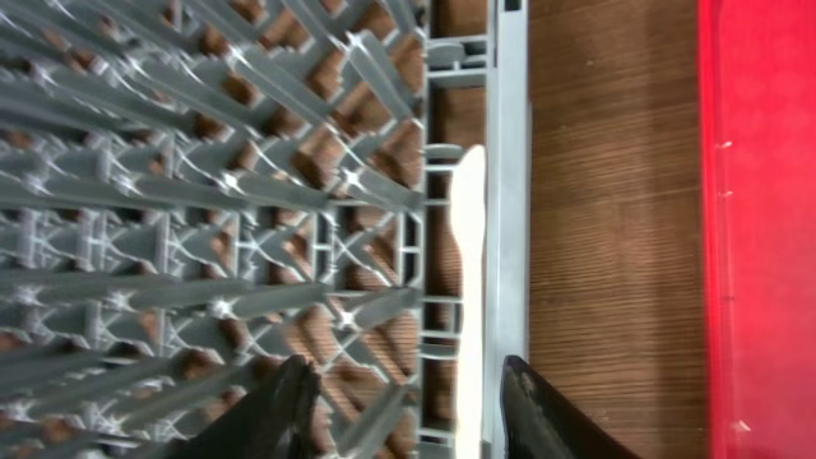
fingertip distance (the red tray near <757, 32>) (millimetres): 249
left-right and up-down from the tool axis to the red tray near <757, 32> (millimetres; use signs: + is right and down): 177, -71
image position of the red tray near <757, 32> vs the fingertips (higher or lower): higher
